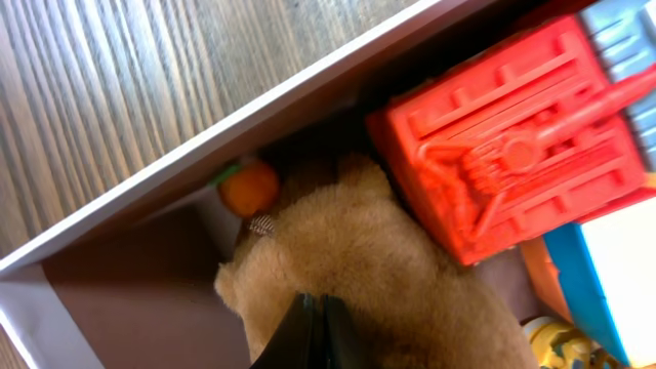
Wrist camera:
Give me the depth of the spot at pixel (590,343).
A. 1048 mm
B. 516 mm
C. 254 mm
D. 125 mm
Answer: D.
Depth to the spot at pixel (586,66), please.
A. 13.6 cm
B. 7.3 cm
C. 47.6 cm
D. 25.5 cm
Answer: B.
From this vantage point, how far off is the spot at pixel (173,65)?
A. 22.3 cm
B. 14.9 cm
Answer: B.
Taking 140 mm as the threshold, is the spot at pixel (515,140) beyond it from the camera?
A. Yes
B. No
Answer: B.
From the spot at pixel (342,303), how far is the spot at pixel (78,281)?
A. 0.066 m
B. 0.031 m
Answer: A.
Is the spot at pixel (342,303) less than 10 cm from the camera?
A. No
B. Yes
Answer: B.
